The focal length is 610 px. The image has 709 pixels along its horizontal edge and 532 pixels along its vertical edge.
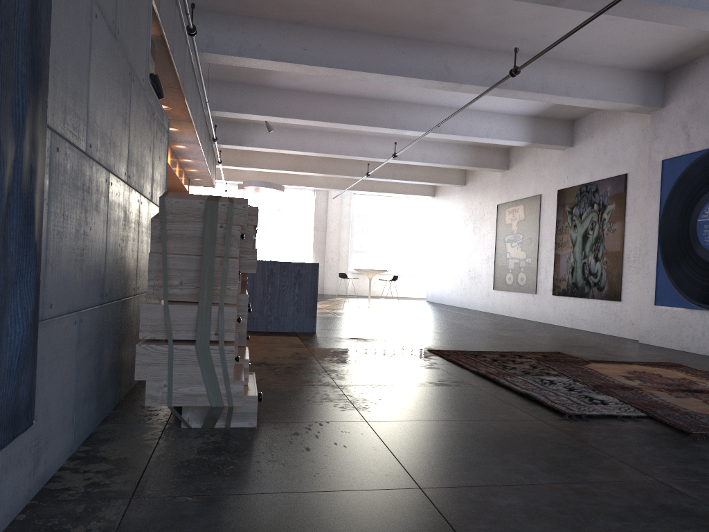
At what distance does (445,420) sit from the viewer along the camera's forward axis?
3.67m

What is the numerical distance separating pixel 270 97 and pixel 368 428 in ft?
27.5

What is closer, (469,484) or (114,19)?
(469,484)

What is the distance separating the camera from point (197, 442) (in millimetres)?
2986

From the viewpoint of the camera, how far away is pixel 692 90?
8.40 m

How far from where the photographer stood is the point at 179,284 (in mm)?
3274

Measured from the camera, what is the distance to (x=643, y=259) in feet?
30.4

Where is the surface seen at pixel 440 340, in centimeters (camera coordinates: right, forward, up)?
(80, 823, -82)

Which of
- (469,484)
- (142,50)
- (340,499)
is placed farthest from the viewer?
(142,50)

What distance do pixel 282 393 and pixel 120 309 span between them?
121 centimetres

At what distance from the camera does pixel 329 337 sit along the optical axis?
8.01 metres

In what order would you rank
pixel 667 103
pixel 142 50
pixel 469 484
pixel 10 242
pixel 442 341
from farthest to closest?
pixel 667 103, pixel 442 341, pixel 142 50, pixel 469 484, pixel 10 242

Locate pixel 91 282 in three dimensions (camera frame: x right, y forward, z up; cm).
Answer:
(-138, 291, -2)

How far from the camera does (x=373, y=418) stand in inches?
143

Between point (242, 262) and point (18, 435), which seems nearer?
point (18, 435)

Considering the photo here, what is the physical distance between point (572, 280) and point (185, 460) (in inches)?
394

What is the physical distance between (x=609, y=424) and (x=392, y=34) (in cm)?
600

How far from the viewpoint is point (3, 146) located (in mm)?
1679

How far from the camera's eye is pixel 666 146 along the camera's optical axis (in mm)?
8860

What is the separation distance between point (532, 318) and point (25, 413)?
12.0 meters

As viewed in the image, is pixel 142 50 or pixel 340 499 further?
pixel 142 50

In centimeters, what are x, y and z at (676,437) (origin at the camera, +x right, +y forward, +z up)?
(170, 353, -91)

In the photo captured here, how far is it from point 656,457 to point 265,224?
64.6ft
